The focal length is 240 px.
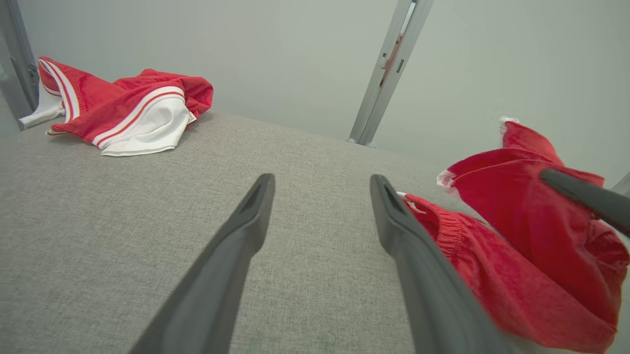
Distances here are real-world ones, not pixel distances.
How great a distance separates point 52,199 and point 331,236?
26.1cm

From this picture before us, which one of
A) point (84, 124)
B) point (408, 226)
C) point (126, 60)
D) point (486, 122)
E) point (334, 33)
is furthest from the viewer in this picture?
point (486, 122)

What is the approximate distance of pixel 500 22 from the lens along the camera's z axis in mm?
578

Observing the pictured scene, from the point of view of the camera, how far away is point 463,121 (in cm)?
72.2

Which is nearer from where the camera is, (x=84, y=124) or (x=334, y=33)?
(x=84, y=124)

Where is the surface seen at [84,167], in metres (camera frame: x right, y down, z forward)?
(-0.243, -0.001, 0.244)

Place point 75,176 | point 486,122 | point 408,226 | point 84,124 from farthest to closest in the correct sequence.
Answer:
1. point 486,122
2. point 84,124
3. point 75,176
4. point 408,226

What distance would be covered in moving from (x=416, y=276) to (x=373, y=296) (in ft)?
0.531

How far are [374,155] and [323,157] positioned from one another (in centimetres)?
11.2

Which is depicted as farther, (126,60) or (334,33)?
(126,60)

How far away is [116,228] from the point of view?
19.8cm

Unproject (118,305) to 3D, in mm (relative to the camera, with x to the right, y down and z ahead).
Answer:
(-134, 94, 157)

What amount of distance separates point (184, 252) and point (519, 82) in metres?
0.879

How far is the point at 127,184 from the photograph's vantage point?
238mm

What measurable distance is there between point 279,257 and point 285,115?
0.577 meters

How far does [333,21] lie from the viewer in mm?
592

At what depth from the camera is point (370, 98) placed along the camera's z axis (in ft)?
2.287

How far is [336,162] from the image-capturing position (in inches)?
14.40

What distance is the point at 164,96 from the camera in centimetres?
29.2

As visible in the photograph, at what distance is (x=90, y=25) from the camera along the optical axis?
0.604 metres

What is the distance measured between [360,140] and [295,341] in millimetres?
662

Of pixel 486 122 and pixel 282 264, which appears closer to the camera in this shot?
pixel 282 264

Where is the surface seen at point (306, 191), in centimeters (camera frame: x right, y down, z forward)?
(-0.9, 2.8, 29.0)
